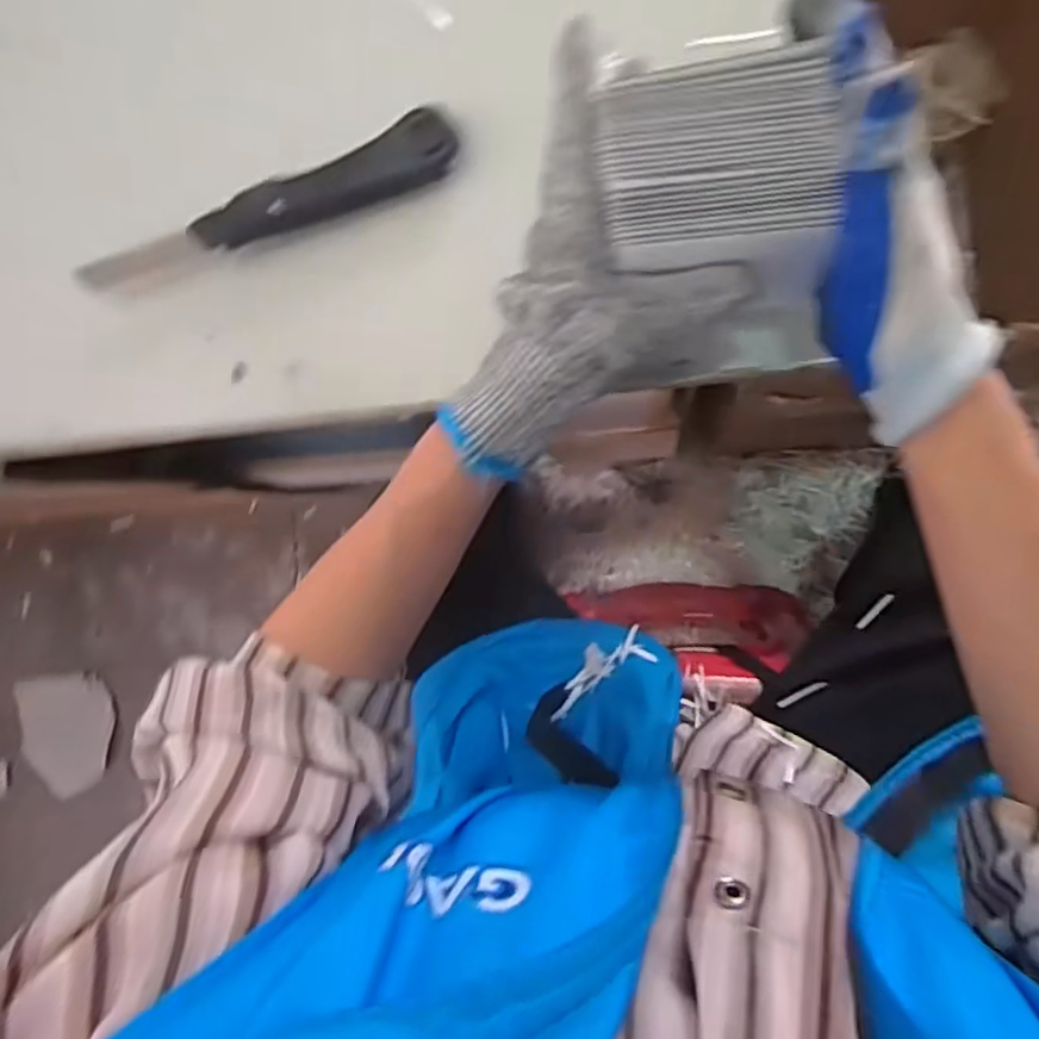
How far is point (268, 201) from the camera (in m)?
0.38
